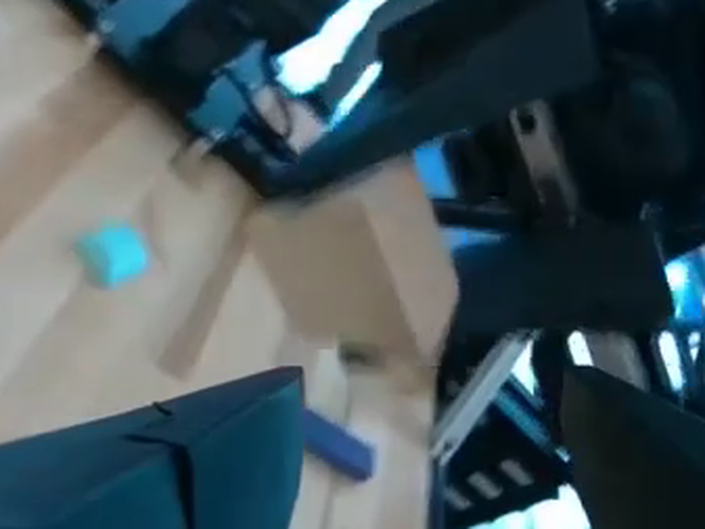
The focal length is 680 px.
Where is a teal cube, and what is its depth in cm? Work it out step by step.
Position in the image: (111, 249)
Edges: (101, 228), (127, 280)
Size in pixels = √((127 − 101)² + (280 − 228)²) = 58 px
Actual size ≈ 3.5 cm
Distance = focal length × actual size ÷ size in pixels = 680 × 3.5 ÷ 58 = 41.0 cm
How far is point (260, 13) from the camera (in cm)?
48.5
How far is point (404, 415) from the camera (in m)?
0.589
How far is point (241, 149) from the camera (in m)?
0.559
